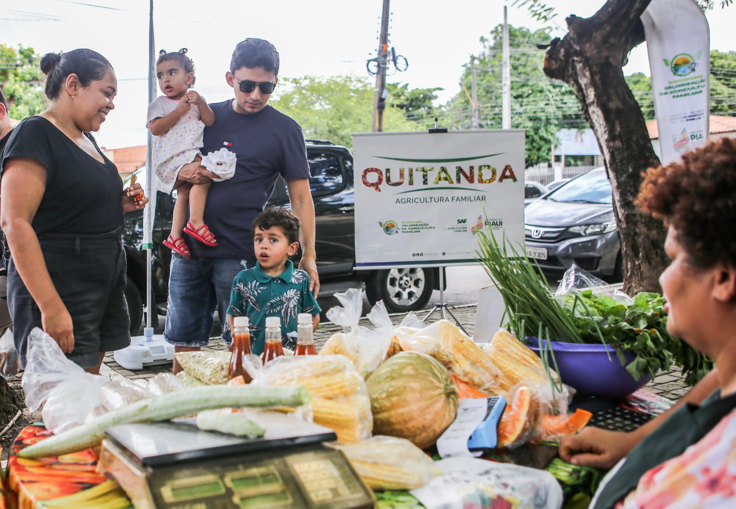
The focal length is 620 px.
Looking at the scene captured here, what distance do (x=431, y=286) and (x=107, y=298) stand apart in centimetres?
528

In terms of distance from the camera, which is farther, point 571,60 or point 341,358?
point 571,60

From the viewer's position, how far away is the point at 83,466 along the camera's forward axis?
4.52ft

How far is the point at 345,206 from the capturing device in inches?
277

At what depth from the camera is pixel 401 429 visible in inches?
59.3

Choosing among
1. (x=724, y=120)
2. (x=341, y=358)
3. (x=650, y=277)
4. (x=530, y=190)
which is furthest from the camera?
(x=724, y=120)

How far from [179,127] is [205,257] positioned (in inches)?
30.7

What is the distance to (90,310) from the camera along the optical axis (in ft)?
8.68

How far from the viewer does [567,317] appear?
2.05 metres

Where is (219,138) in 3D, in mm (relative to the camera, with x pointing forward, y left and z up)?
(3209, 764, 599)

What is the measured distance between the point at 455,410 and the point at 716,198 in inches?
33.6

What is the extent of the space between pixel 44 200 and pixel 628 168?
5.17 metres

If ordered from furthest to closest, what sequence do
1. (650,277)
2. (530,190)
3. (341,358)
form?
1. (530,190)
2. (650,277)
3. (341,358)

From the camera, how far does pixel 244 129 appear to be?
3.17m

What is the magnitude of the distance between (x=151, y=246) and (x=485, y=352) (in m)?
3.64

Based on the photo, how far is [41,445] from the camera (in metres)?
1.38

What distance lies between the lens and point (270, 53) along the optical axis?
3.10 meters

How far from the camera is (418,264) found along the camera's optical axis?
5.84 m

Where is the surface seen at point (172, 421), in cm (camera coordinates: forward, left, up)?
(126, 40, -34)

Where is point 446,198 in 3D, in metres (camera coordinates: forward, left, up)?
(5.73, -0.73, 0.51)

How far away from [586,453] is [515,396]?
0.25 m

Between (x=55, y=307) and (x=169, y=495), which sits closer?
(x=169, y=495)

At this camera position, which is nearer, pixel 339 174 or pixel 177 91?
pixel 177 91
